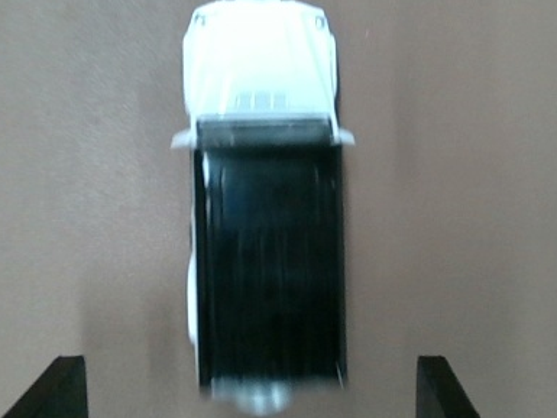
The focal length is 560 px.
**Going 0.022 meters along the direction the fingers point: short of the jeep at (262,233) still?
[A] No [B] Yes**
A

